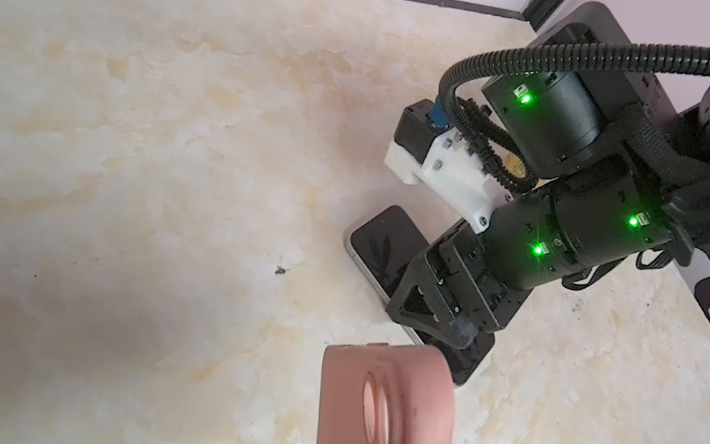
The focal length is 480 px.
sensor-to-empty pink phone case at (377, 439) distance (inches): 3.9
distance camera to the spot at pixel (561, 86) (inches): 9.1
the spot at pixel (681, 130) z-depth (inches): 9.1
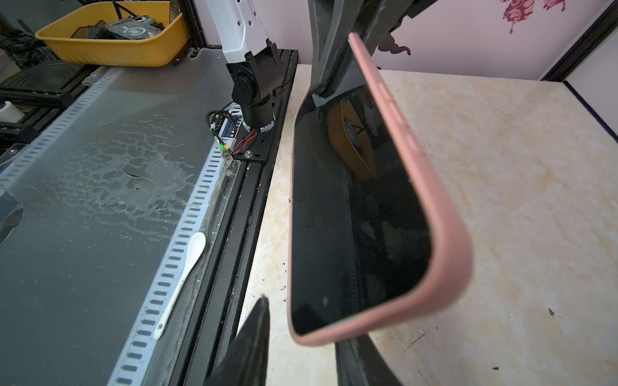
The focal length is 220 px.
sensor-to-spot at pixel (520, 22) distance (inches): 21.2
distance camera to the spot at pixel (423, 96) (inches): 21.2
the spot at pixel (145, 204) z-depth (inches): 14.5
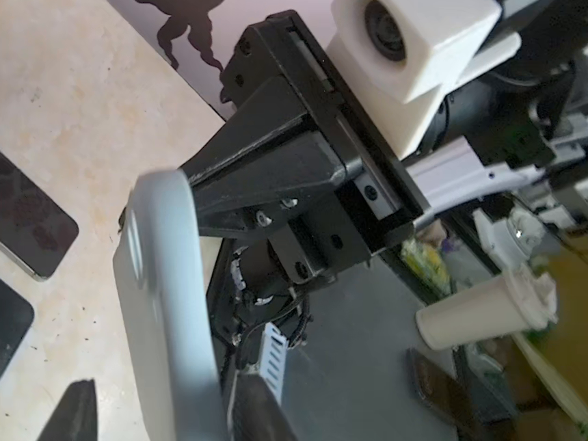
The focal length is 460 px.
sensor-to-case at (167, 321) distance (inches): 3.7
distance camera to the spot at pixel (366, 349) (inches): 30.8
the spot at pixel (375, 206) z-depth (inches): 7.9
